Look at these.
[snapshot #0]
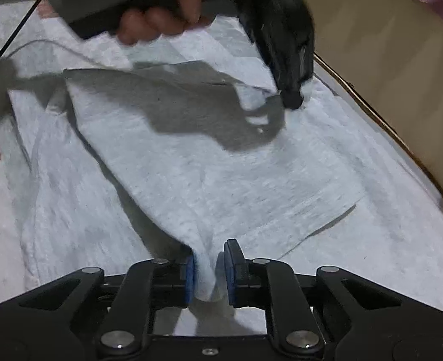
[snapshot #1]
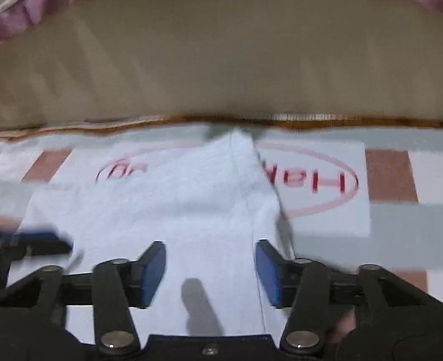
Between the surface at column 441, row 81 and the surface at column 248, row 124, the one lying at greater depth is the surface at column 248, row 124.
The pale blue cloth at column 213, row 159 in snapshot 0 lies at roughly 20.6 centimetres from the camera.
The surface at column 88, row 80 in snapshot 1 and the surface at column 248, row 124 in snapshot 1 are 23.2 centimetres apart.
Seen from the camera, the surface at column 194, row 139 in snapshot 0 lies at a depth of 20.9 centimetres.
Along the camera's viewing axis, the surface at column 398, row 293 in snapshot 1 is 7.7 centimetres out.
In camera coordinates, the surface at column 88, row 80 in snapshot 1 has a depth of 39.4 centimetres.
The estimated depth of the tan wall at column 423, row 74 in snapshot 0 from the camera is 34.9 centimetres.
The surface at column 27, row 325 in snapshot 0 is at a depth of 5.4 centimetres.
